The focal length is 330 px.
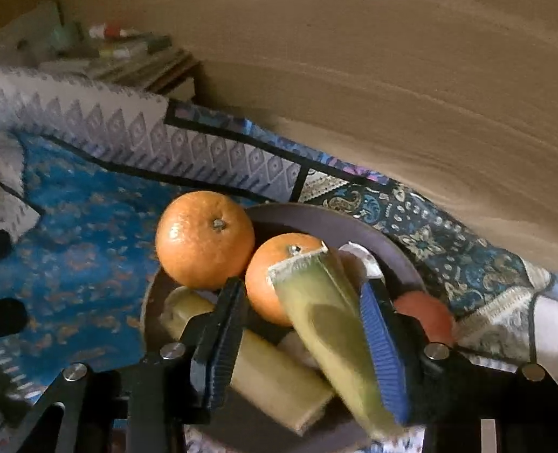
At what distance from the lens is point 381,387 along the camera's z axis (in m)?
0.081

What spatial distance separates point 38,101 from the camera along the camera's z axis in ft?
0.601

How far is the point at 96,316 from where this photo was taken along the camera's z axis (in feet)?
0.720

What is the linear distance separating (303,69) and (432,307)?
0.638ft

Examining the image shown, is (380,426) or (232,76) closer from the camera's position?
(380,426)

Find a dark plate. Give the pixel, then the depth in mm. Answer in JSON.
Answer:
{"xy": [373, 238], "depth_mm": 248}

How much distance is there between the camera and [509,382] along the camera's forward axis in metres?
0.063

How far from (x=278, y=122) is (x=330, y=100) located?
5.7 centimetres

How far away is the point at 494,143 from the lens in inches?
7.77

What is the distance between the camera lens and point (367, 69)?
213 mm

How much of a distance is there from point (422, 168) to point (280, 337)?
6.63 inches

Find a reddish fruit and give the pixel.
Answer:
(425, 316)

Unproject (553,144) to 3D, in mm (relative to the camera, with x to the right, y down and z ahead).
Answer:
(192, -55, 169)

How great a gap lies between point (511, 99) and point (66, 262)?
365 mm

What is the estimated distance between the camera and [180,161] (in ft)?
0.827

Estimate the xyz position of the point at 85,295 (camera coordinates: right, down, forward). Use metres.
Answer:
(-0.155, 0.056, 0.231)

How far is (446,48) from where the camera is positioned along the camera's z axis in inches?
6.79

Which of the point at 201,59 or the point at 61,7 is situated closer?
the point at 201,59

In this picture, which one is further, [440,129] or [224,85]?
[224,85]
